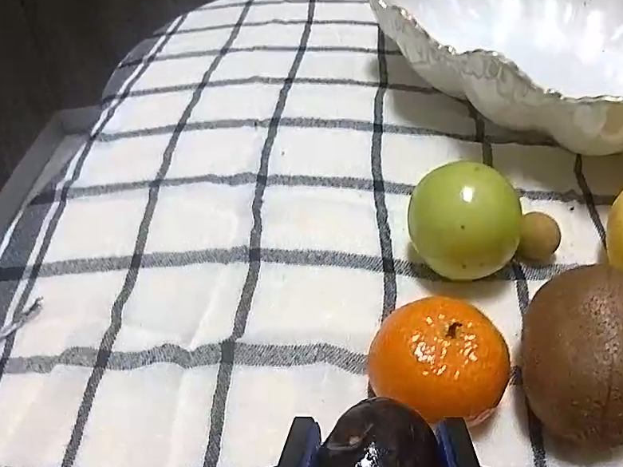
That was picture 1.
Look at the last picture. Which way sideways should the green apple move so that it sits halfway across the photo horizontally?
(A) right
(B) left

B

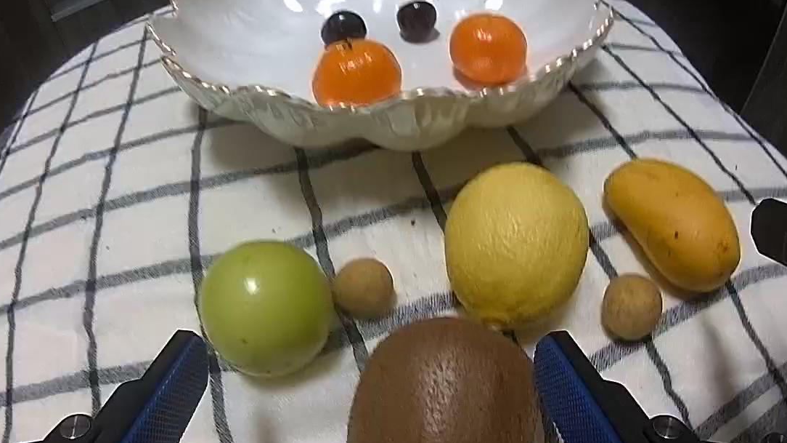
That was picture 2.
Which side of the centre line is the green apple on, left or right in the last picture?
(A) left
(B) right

A

